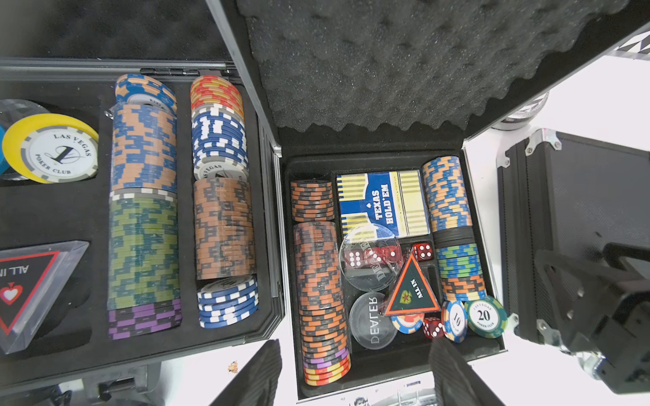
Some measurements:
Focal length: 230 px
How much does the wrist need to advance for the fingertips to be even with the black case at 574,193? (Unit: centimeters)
15.2 centimeters

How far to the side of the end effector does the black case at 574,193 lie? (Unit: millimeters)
Right 249 millimeters

